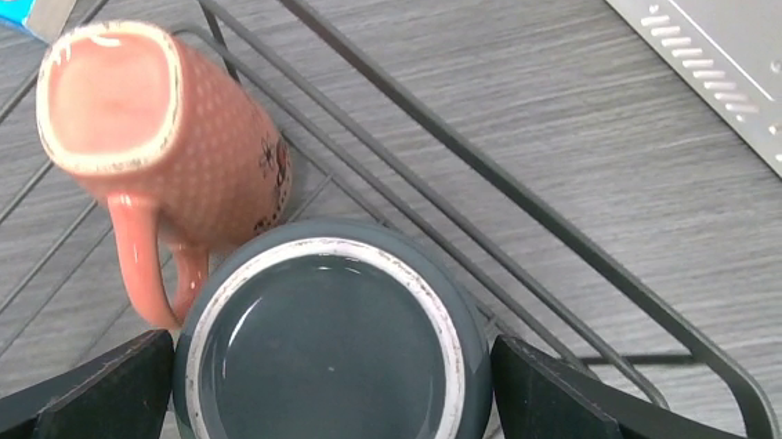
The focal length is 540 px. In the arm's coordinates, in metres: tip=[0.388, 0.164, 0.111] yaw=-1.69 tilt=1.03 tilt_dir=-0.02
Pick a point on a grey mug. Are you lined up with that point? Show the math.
Grey mug: pixel (333, 383)
Spot straight below the gripper: (331, 350)
Error right in the picture ≈ 0.002 m
Error up in the picture ≈ -0.009 m
Picture right, in the arm's axes = (cos(yaw), sin(yaw)) = (cos(-1.69), sin(-1.69)) = (-0.119, -0.993)
Picture up, in the arm's axes = (-sin(yaw), cos(yaw)) = (0.993, -0.119)
Move = error right × picture right + error up × picture up = 0.002 × (-0.119, -0.993) + (-0.009) × (0.993, -0.119) = (-0.009, -0.001) m
New position = tip + move = (0.388, 0.164) + (-0.009, -0.001) = (0.379, 0.163) m
Length of the move = √((-0.009)² + (-0.001)²) = 0.009 m
Lined up (within 0.02 m)? 0.009 < 0.02, so yes
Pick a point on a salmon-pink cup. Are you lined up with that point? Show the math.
Salmon-pink cup: pixel (160, 120)
Spot straight below the gripper: (331, 350)
Error right in the picture ≈ -0.043 m
Error up in the picture ≈ 0.060 m
Picture right, in the arm's axes = (cos(yaw), sin(yaw)) = (cos(-1.69), sin(-1.69)) = (-0.119, -0.993)
Picture up, in the arm's axes = (-sin(yaw), cos(yaw)) = (0.993, -0.119)
Move = error right × picture right + error up × picture up = -0.043 × (-0.119, -0.993) + 0.060 × (0.993, -0.119) = (0.065, 0.036) m
New position = tip + move = (0.388, 0.164) + (0.065, 0.036) = (0.453, 0.200) m
Length of the move = √(0.065² + 0.036²) = 0.074 m
Lined up (within 0.02 m)? 0.074 ≥ 0.02, so no
